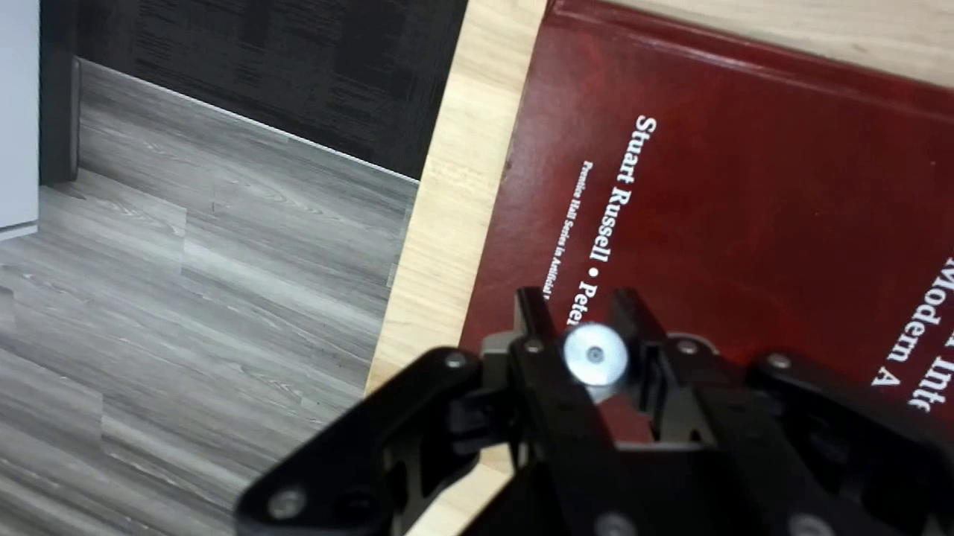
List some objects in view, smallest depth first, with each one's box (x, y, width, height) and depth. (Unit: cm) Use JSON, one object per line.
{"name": "dark red book", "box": [461, 0, 493, 419], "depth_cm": 22.0}
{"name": "black mat", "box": [79, 0, 387, 178], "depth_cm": 117.3}
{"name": "white cabinet", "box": [0, 0, 40, 240], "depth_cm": 119.1}

